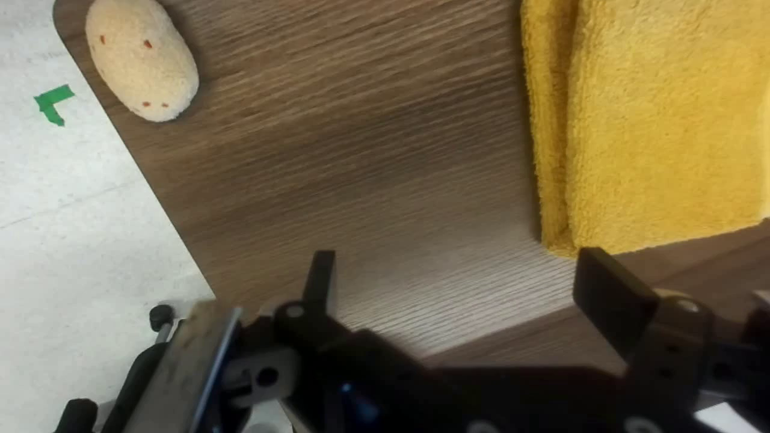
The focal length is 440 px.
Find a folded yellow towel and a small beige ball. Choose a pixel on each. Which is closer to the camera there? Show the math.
Folded yellow towel: at (667, 127), depth ≈ 23.8 cm
Small beige ball: at (144, 60), depth ≈ 18.9 cm
Compare the depths: 18.9 < 23.8
Answer: small beige ball
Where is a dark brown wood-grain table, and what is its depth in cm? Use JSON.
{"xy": [361, 198], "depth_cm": 26.1}
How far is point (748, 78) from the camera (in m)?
0.232
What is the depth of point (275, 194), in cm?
25.4
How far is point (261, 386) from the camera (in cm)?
11.3
